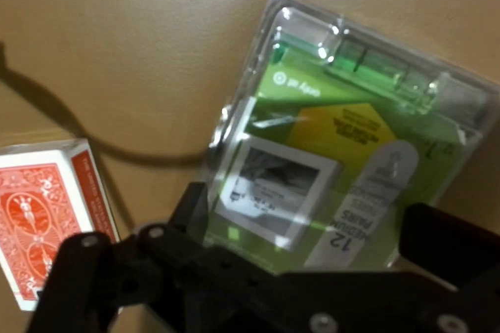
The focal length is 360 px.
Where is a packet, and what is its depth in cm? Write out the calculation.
Location: (338, 145)
Opposite edges: (222, 109), (436, 200)
Apparent size = √((436 - 222)² + (200 - 109)²) = 233 px
True size ≈ 9.4 cm
Depth = focal length · true size / apparent size = 360 · 9.4 / 233 = 14.5 cm
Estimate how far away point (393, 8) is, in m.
0.138
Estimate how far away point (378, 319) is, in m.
0.081
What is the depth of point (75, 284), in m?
0.088
